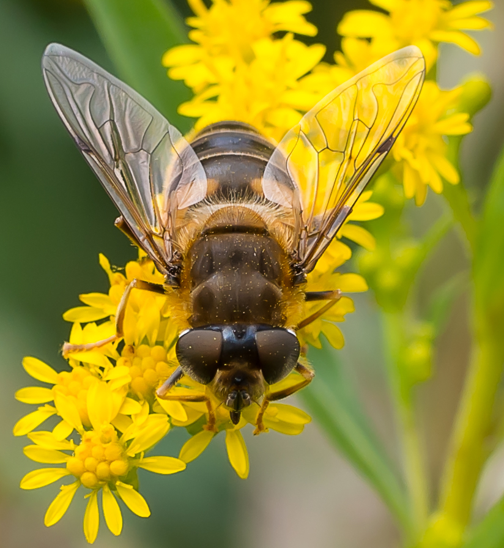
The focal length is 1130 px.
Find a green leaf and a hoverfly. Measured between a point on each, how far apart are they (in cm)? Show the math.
Green leaf: pixel (352, 427), depth ≈ 5.2 cm
Hoverfly: pixel (235, 212), depth ≈ 4.2 cm
Difference across the image ≈ 1.1 cm
Depth difference = 5.2 - 4.2 = 1.0 cm
Total distance = sqrt(difference across the image^2 + depth difference^2) = sqrt(1.1^2 + 1.0^2) = 1.5 cm
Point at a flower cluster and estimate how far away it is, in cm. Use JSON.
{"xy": [124, 404], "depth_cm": 4.1}
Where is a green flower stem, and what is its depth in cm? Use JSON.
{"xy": [405, 421], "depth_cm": 5.2}
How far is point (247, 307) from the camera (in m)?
0.040
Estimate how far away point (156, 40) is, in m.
0.051
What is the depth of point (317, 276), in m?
0.044
